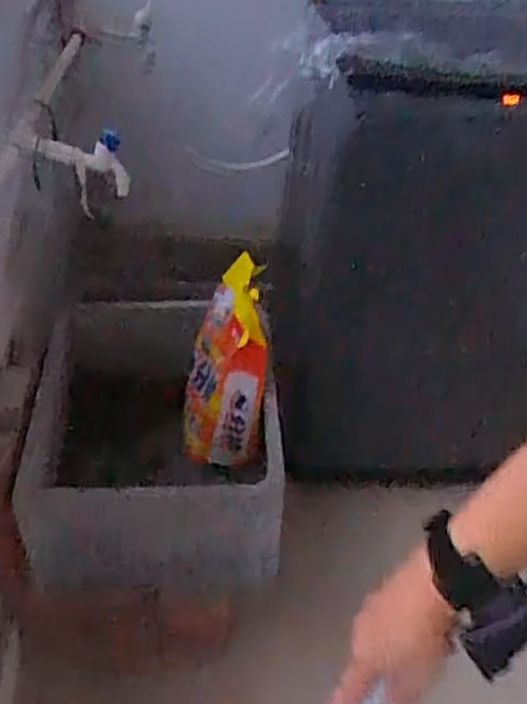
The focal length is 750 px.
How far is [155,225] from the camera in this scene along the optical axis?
128.9 centimetres

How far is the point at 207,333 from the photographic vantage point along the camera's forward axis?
1.345m

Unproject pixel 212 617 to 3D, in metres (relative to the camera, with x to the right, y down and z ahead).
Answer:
(-0.091, 0.470, 1.316)

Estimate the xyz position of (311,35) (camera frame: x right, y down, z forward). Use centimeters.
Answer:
(7.9, -52.9, 125.9)

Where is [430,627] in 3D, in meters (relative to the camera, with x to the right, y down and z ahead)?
(0.119, 0.197, 0.538)

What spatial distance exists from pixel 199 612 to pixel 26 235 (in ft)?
2.345

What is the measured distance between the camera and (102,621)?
127.6 centimetres

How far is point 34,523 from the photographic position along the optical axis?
3.958 ft

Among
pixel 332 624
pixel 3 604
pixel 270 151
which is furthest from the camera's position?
pixel 270 151

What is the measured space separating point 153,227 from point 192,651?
0.746 meters

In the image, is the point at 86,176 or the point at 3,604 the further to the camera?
the point at 3,604

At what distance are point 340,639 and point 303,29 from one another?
1.064 meters

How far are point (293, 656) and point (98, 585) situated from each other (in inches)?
14.95

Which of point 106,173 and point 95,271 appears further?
point 95,271

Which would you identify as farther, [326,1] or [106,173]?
[326,1]

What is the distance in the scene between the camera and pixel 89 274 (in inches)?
52.78

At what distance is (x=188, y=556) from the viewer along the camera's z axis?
1.286m

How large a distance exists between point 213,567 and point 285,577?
5.33 inches

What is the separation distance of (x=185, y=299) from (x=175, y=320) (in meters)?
0.046

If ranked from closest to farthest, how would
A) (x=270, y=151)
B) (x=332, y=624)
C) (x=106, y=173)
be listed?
(x=106, y=173), (x=332, y=624), (x=270, y=151)

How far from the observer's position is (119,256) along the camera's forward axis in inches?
52.14

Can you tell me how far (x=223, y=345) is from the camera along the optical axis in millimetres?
1314

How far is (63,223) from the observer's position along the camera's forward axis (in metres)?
1.211
